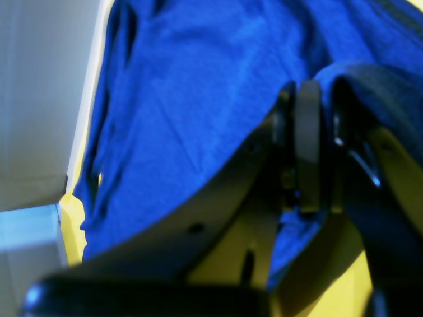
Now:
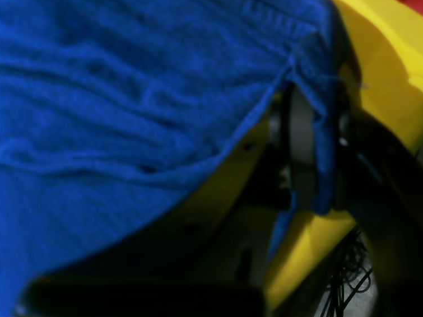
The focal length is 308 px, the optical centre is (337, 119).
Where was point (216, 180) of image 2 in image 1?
on the gripper
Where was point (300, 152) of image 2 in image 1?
moved
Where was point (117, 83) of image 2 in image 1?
out of view
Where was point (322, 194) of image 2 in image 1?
moved
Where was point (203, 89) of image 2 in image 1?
out of view
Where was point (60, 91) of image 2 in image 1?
out of view
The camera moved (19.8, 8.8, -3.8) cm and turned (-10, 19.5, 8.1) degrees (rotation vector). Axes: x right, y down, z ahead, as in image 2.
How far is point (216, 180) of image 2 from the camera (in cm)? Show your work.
Match in image 1: it moves with the camera, so can't triangulate
Estimated depth ≈ 7.2 cm
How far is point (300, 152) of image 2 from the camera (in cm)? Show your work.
Match in image 1: it moved, so can't triangulate
Estimated depth ≈ 9.5 cm
